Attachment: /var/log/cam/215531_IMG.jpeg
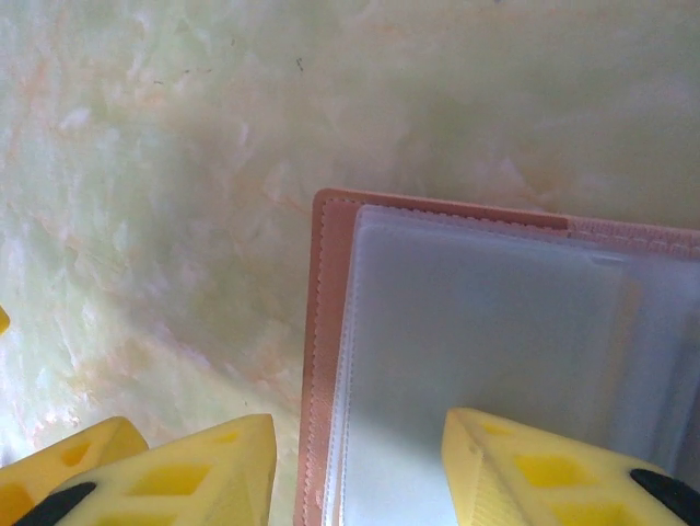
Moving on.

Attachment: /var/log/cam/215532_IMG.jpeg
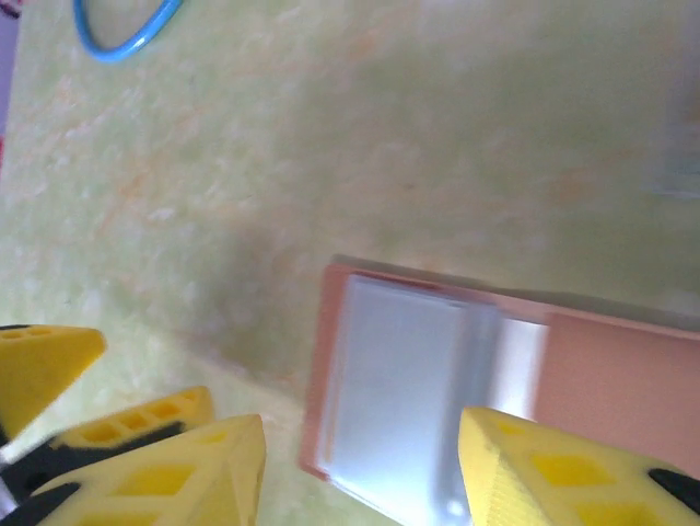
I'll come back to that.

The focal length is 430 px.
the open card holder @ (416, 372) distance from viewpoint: 18 cm
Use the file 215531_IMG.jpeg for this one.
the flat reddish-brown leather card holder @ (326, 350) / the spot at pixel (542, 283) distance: 6 cm
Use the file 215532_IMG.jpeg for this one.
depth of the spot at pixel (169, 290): 28 cm
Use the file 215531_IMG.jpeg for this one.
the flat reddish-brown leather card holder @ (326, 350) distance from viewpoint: 12 cm
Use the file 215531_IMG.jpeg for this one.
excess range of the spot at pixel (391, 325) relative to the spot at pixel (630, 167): 3 cm
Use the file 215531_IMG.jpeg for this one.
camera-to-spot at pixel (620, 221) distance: 8 cm
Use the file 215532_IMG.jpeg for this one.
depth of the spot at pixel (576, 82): 16 cm
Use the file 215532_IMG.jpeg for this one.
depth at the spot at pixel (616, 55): 15 cm
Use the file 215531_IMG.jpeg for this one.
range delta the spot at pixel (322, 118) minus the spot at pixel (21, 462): 3 cm
